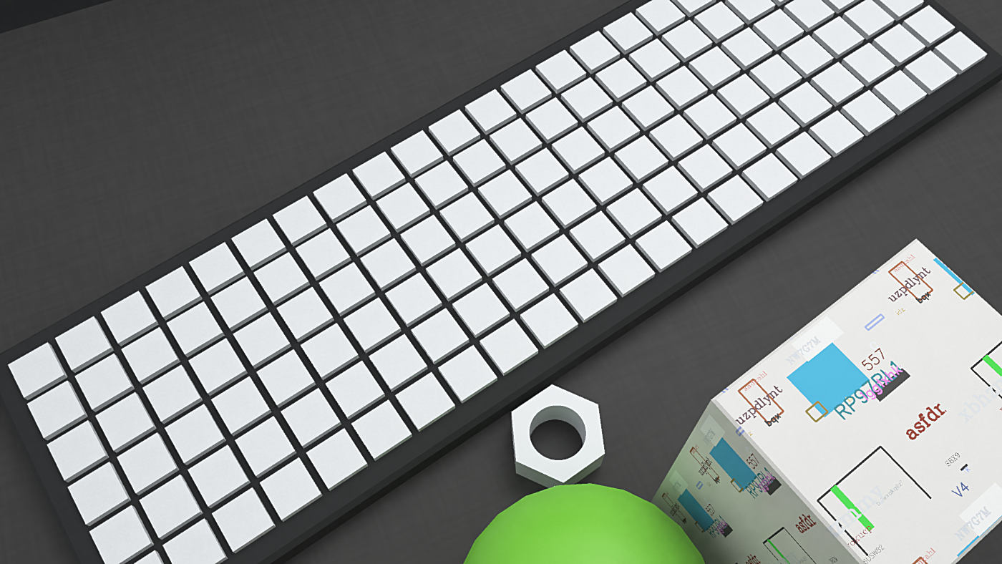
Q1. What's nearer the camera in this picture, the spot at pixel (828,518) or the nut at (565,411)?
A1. The spot at pixel (828,518)

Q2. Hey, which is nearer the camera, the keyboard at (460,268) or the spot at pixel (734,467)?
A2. The spot at pixel (734,467)

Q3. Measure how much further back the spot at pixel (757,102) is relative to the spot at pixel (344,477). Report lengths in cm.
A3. Around 7.1 cm

